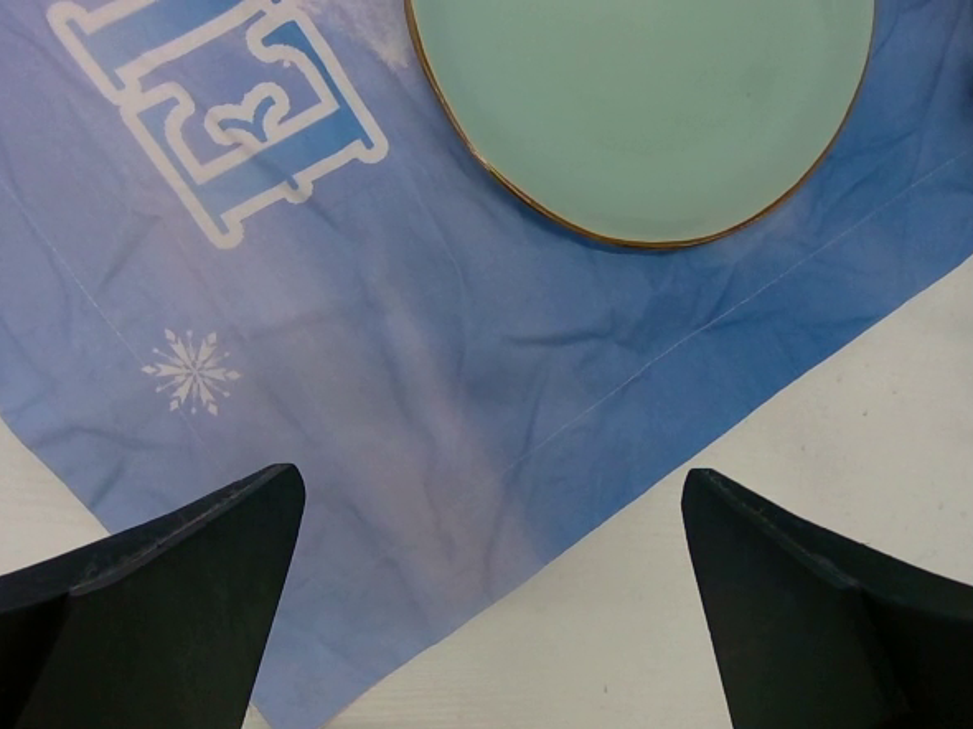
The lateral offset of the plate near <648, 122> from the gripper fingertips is 0.06m to the right.
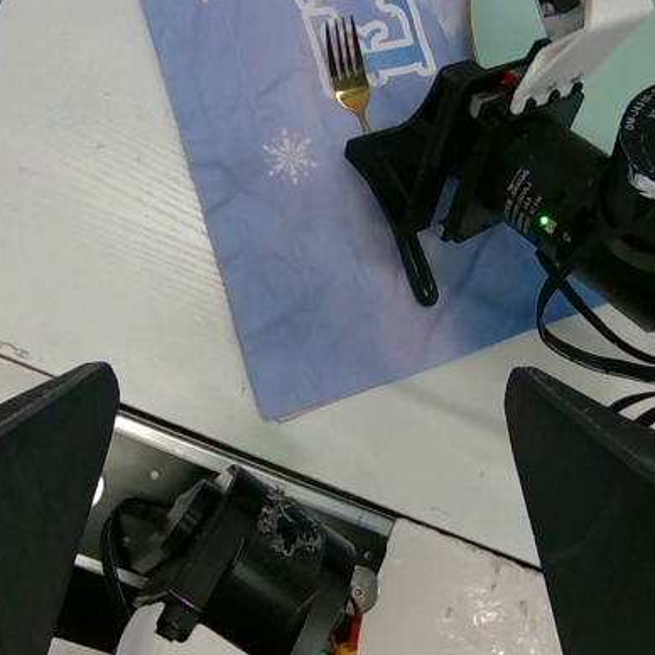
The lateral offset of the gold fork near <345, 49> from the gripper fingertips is 0.01m to the right.
